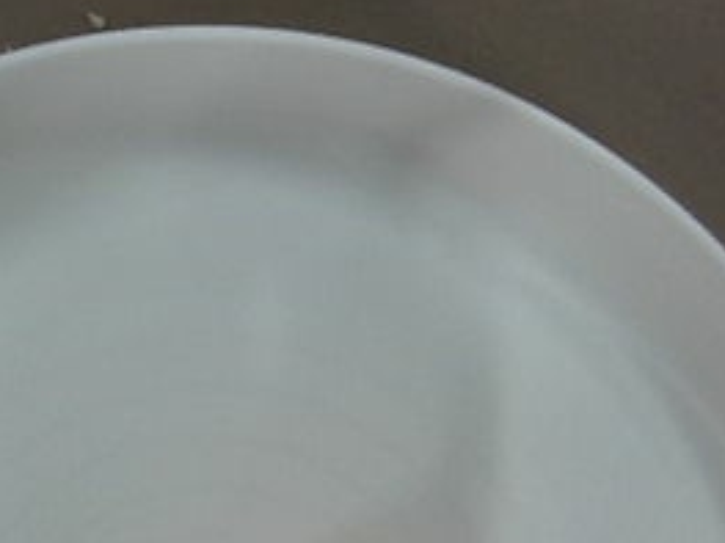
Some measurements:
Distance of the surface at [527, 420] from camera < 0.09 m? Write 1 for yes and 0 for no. 0
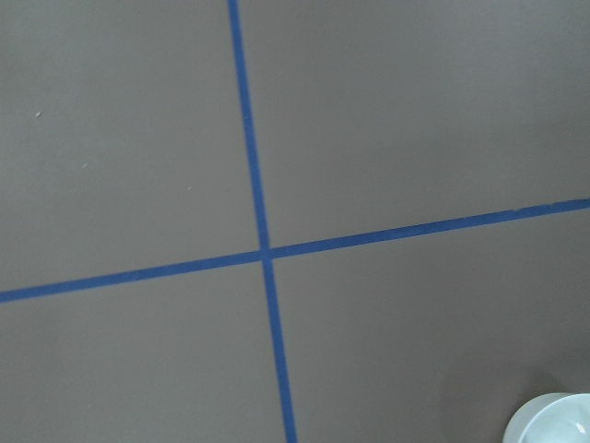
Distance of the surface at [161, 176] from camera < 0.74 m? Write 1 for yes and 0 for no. 1
